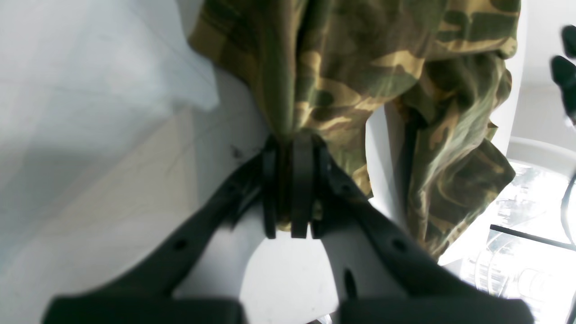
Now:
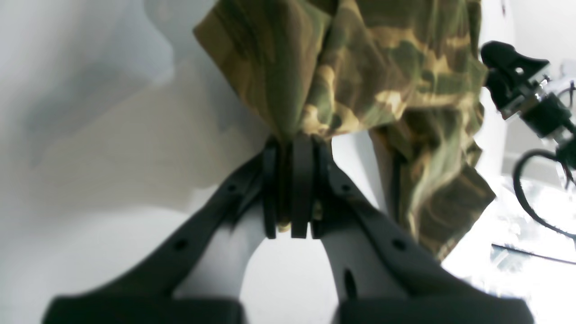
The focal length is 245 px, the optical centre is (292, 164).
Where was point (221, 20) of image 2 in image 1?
moved
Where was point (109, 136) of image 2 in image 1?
out of view
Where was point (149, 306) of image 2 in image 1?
on the gripper
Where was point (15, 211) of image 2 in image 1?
out of view
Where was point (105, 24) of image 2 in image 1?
out of view
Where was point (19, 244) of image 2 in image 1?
out of view
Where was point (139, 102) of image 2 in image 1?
out of view
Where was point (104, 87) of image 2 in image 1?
out of view
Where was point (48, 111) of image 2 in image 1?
out of view
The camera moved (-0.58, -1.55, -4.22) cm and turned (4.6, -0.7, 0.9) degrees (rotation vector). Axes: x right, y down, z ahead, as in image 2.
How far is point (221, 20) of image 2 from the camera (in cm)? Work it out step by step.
Same point in image 1: it moved, so can't triangulate
Depth by eye ≈ 10.1 cm
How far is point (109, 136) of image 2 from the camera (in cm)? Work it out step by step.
Same point in image 1: out of view, so can't triangulate
Depth by eye ≈ 9.7 cm
